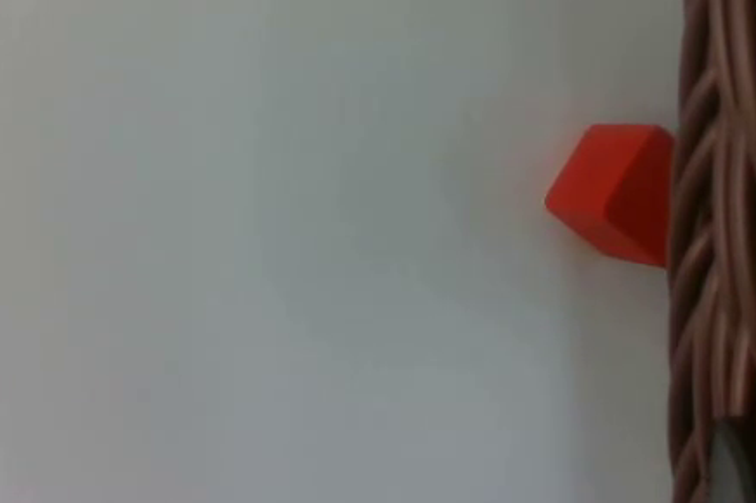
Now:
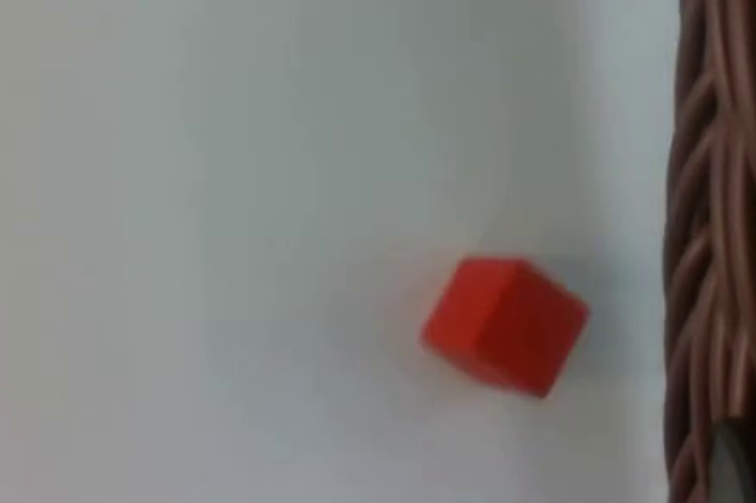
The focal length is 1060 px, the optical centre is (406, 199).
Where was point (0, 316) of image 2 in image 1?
[136, 163]
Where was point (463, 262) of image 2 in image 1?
[591, 130]
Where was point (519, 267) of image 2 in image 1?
[652, 135]
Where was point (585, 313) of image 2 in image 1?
hidden
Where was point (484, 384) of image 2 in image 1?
[608, 256]
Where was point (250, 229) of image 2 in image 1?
[377, 88]
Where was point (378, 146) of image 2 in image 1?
[509, 7]
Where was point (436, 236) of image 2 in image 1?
[564, 103]
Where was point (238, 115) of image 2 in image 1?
out of view
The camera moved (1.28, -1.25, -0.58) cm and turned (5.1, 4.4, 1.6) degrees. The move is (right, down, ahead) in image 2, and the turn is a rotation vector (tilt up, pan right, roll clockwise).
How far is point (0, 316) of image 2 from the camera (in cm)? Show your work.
Same point in image 1: (136, 163)
Lens distortion: small
With the camera's turn undone = (136, 163) rotated by (-5.1, -4.4, -1.6) degrees = (47, 267)
Parallax in y = 267 - 316 = -49 px
Pixels from centre = 267 - 199 = 68 px
Depth = (focal length · move down - pixels from centre · move ahead) / parallax = (1060 · (-1.25) - 68 · (-0.58)) / (-49) = (-1325 - (-39.44)) / (-49) = -1285.56 / (-49) = 26.2 cm
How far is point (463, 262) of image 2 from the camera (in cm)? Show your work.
Same point in image 1: (591, 130)
Lens distortion: small
With the camera's turn undone = (591, 130) rotated by (-5.1, -4.4, -1.6) degrees = (507, 221)
Parallax in x = 507 - 463 = 44 px
Pixels from centre = 507 - 406 = 101 px
Depth = (focal length · move right - pixels from centre · move ahead) / parallax = (1060 · 1.28 - 101 · (-0.58)) / 44 = (1356.8 - (-58.58)) / 44 = 1415.38 / 44 = 32.2 cm
